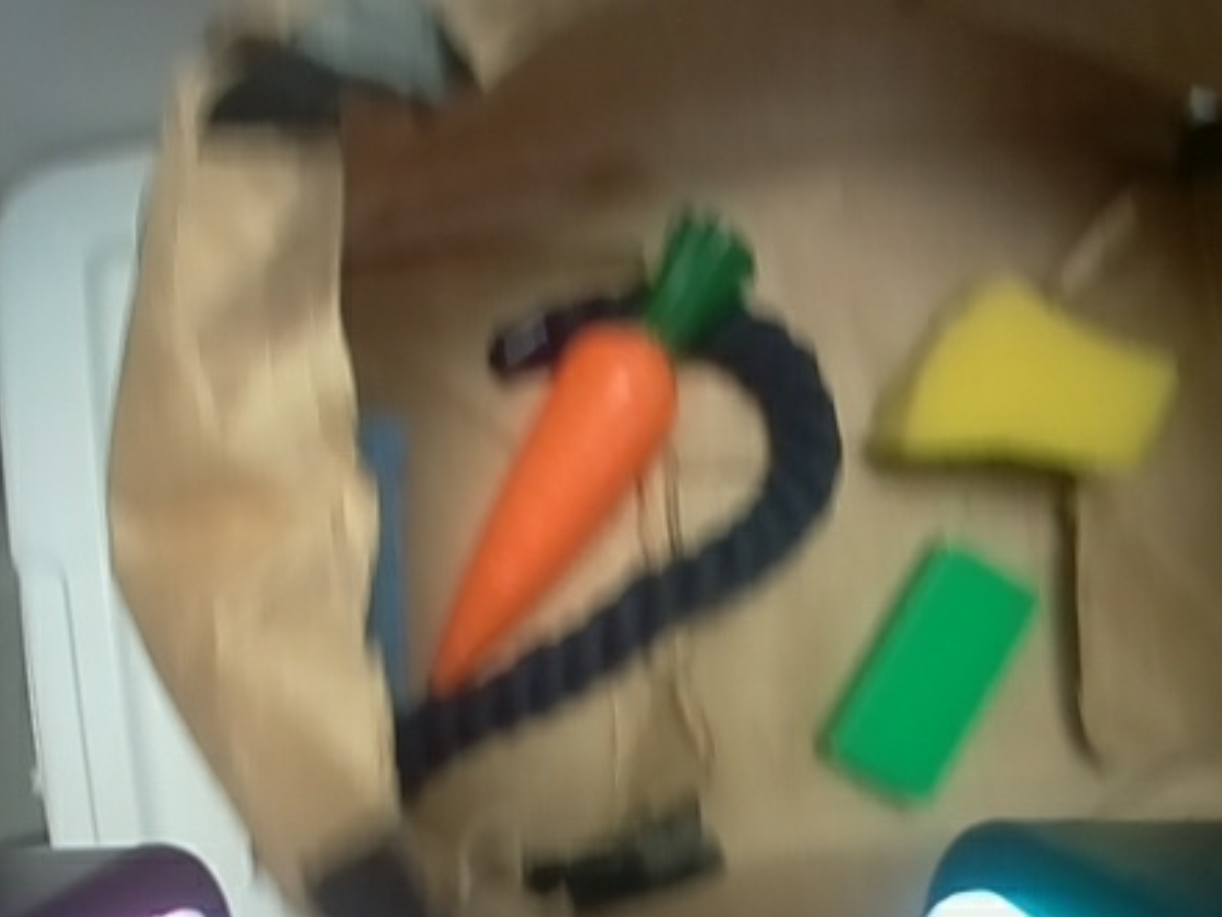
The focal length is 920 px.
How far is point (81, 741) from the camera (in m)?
0.23
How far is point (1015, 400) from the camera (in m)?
0.20
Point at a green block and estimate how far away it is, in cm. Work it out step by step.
Position in the image: (949, 633)
Endpoints: (868, 782), (988, 566)
Size in the image = sqrt((988 - 868)^2 + (782 - 566)^2) = 247 px
Physical size: about 6.1 cm
Depth = focal length * physical size / size in the image = 920 * 6.1 / 247 = 22.7 cm
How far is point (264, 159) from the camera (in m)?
0.12
